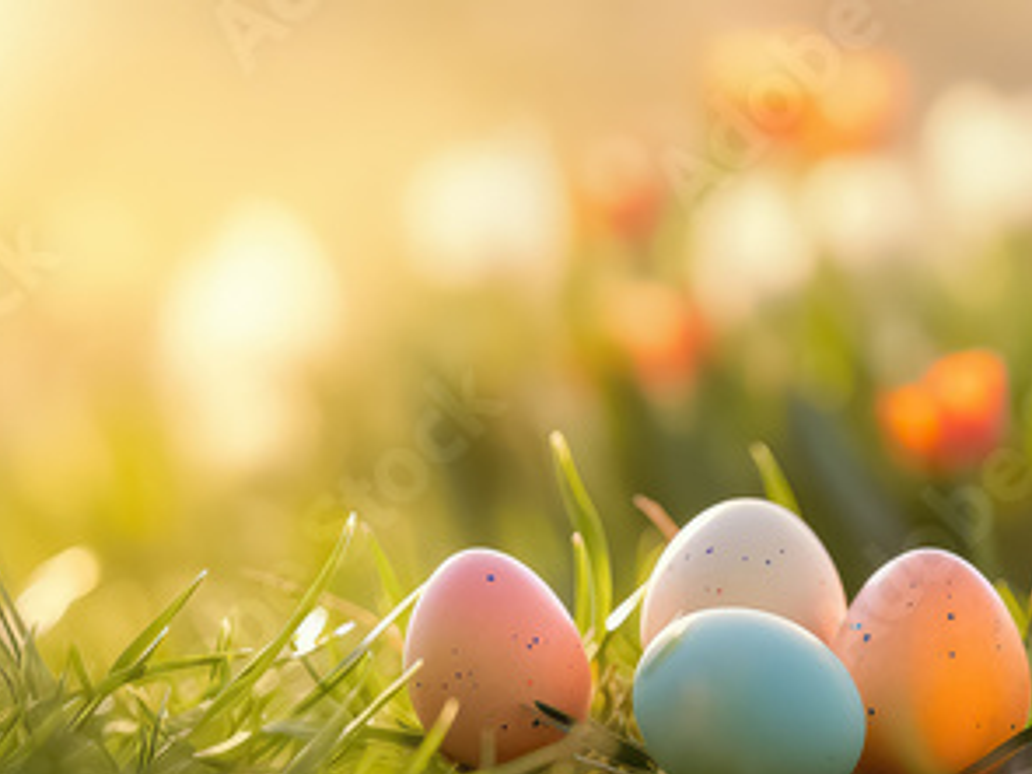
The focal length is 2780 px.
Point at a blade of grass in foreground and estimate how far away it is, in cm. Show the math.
Location: (285, 632)
Edges: (201, 726), (355, 516)
Apparent span = sqrt((355 - 201)**2 + (726 - 516)**2) = 260 px
Real span ~ 6.1 cm
Depth = focal length * real span / apparent span = 2780 * 6.1 / 260 = 65.2 cm
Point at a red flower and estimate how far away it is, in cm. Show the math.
Location: (949, 411)
Edges: (897, 450), (1005, 372)
Apparent span = sqrt((1005 - 897)**2 + (450 - 372)**2) = 133 px
Real span ~ 4.3 cm
Depth = focal length * real span / apparent span = 2780 * 4.3 / 133 = 89.9 cm
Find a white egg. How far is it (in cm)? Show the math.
Location: (746, 569)
Edges: (655, 569), (837, 572)
Apparent span = sqrt((837 - 655)**2 + (572 - 569)**2) = 182 px
Real span ~ 4.5 cm
Depth = focal length * real span / apparent span = 2780 * 4.5 / 182 = 68.7 cm
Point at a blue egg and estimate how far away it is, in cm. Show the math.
Location: (746, 712)
Edges: (641, 660), (855, 761)
Apparent span = sqrt((855 - 641)**2 + (761 - 660)**2) = 237 px
Real span ~ 5.4 cm
Depth = focal length * real span / apparent span = 2780 * 5.4 / 237 = 63.3 cm
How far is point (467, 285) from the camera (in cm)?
108.0
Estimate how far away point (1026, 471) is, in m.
0.916
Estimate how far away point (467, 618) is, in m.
0.664
